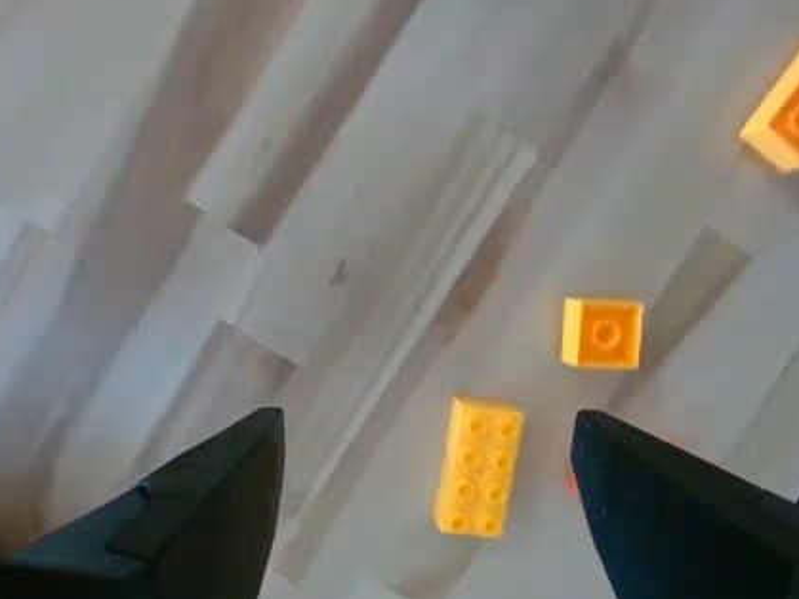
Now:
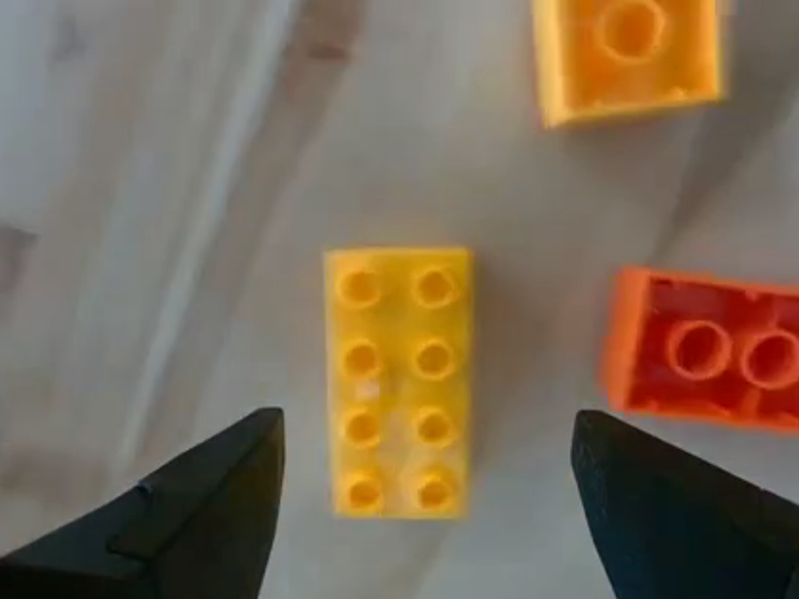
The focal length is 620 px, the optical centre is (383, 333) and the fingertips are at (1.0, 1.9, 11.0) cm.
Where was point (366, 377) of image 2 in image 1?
[470, 466]
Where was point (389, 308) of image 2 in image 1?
[487, 436]
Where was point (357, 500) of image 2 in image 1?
[454, 525]
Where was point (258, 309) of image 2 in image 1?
[407, 422]
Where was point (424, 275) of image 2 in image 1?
[503, 423]
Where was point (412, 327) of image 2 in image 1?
[495, 445]
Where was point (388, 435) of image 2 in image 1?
[475, 495]
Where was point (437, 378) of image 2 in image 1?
[501, 470]
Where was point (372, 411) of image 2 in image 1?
[470, 482]
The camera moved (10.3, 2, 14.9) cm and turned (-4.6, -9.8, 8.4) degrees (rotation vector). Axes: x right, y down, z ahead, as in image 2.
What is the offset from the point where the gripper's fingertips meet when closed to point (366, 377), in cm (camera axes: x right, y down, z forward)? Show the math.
Same point in image 1: (470, 466)
Lens distortion: small
Without the rotation = (470, 466) rotated by (4.6, 9.8, -8.4) degrees = (595, 397)
Disparity in x = 595 − 366 = 229 px
Pixels from centre = 595 − 383 = 212 px
Depth = (focal length × move right − pixels from centre × move ahead) / disparity = (620 × 10.3 − 212 × 14.9) / 229 = (6386 − 3158.8) / 229 = 3227.2 / 229 = 14.1 cm
Right of the camera = (x − centre x) × depth / focal length = (366 − 383) × 14.1 / 620 = -0.4 cm
Down from the camera = (y − centre y) × depth / focal length = (377 − 333) × 14.1 / 620 = 1.0 cm
Offset = (right, down, depth) − fingertips = (-0.4, 1.0, 14.1) − (1.0, 1.9, 11.0) = (-1.4, -0.9, 3.1) cm
Between the fingers? no
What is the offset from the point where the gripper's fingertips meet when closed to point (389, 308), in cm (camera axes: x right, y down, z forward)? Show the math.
Same point in image 1: (487, 436)
Lens distortion: small
Without the rotation = (487, 436) rotated by (4.6, 9.8, -8.4) degrees = (610, 364)
Disparity in x = 610 − 389 = 221 px
Pixels from centre = 610 − 383 = 227 px
Depth = (focal length × move right − pixels from centre × move ahead) / disparity = (620 × 10.3 − 227 × 14.9) / 221 = (6386 − 3382.3) / 221 = 3003.7 / 221 = 13.6 cm
Right of the camera = (x − centre x) × depth / focal length = (389 − 383) × 13.6 / 620 = 0.1 cm
Down from the camera = (y − centre y) × depth / focal length = (308 − 333) × 13.6 / 620 = -0.5 cm
Offset = (right, down, depth) − fingertips = (0.1, -0.5, 13.6) − (1.0, 1.9, 11.0) = (-0.9, -2.4, 2.6) cm
Between the fingers? no
